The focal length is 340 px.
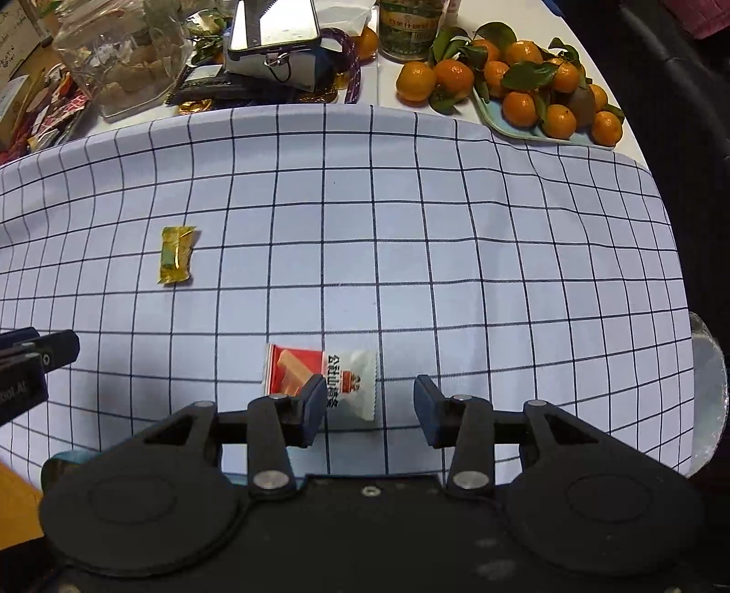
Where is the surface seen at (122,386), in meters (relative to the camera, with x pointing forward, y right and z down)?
(0.223, -0.210, 0.073)

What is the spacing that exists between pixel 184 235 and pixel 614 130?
457 mm

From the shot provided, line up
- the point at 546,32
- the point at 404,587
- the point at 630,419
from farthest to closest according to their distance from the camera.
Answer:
1. the point at 546,32
2. the point at 630,419
3. the point at 404,587

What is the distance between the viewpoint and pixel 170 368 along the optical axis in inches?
9.08

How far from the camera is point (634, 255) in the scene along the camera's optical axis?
285 mm

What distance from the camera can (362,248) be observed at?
265 millimetres

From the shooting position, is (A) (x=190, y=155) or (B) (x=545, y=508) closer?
(B) (x=545, y=508)

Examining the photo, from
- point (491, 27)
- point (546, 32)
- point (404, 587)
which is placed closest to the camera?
point (404, 587)

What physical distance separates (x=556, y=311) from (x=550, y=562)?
10.48 inches

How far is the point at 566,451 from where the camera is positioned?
0.059m

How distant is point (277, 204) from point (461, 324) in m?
0.178

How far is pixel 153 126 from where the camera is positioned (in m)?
0.237

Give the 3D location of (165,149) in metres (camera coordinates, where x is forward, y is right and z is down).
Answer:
(0.253, -0.194, -0.140)

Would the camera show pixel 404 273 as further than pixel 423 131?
No

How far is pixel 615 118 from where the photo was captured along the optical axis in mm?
282

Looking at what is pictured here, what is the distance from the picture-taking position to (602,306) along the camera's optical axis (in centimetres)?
26.8

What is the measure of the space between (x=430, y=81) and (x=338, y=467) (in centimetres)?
34.6

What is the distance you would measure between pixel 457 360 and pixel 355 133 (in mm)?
211

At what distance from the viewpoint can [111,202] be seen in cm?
26.0

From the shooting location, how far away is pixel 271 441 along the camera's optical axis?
69 mm

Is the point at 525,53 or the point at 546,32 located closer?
the point at 525,53

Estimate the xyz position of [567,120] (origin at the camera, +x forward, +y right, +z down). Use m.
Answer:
(0.281, 0.206, -0.189)

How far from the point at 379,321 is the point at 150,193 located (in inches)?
9.77
